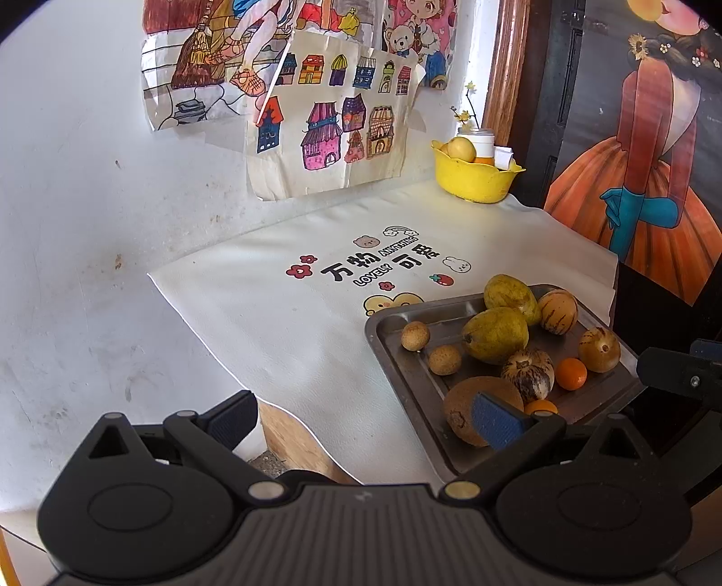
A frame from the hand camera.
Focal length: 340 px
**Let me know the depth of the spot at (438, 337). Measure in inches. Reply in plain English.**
The spot at (438, 337) sits about 13.0 inches away.

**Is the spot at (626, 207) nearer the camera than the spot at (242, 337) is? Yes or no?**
No

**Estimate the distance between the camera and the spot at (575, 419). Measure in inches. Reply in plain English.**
10.0 inches or so.

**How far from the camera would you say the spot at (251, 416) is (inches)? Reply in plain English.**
5.0 inches from the camera.

